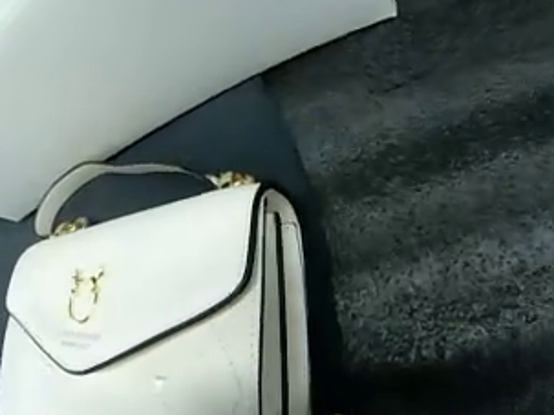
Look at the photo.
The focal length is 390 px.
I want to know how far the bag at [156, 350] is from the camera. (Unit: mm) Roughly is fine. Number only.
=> 145
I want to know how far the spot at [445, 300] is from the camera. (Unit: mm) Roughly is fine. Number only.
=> 165
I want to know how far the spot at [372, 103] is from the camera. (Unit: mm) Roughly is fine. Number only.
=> 209
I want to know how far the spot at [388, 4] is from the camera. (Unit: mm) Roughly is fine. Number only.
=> 217
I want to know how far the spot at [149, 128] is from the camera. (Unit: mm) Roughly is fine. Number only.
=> 271
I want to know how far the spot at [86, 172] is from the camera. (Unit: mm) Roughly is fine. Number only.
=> 283
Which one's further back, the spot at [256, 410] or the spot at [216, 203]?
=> spot at [216, 203]
